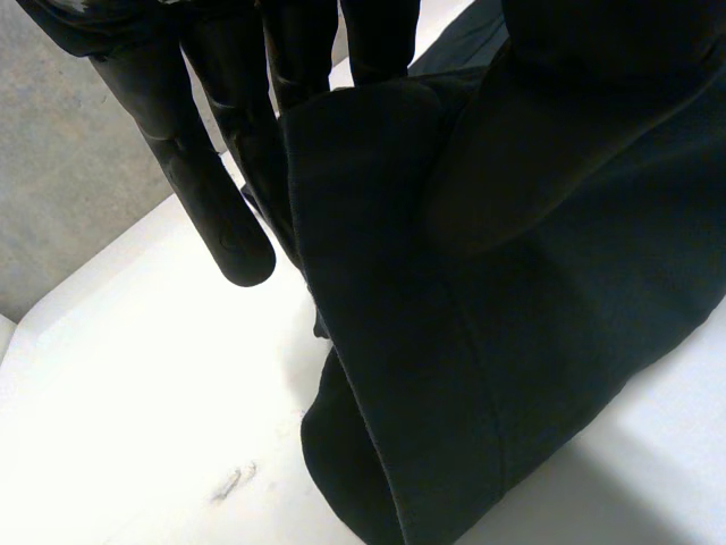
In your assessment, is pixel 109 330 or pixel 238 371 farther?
pixel 109 330

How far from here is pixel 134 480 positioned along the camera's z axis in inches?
9.99

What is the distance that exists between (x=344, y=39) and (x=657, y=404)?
2.360 ft

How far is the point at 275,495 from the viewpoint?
19.7 centimetres

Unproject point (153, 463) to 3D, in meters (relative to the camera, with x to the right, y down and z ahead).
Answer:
(-0.121, 0.108, 0.255)

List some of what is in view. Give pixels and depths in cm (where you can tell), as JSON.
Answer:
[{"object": "bare counter", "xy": [137, 432], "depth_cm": 28.6}, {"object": "shorts", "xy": [511, 376]}]

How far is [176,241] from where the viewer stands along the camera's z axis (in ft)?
1.678

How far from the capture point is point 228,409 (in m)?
0.255

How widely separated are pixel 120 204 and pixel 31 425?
37.7cm

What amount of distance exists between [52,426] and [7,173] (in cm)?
41.5

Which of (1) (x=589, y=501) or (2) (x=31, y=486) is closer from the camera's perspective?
(1) (x=589, y=501)

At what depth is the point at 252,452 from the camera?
223mm

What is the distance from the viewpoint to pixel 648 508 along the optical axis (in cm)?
12.9

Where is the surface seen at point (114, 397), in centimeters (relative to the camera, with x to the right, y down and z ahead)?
(-18.8, 9.2, 33.3)

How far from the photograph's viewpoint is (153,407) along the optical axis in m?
0.296

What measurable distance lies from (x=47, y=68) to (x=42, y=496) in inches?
20.85

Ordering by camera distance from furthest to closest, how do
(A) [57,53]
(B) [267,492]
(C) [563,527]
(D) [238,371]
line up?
(A) [57,53] > (D) [238,371] > (B) [267,492] > (C) [563,527]

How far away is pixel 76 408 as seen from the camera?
354 mm
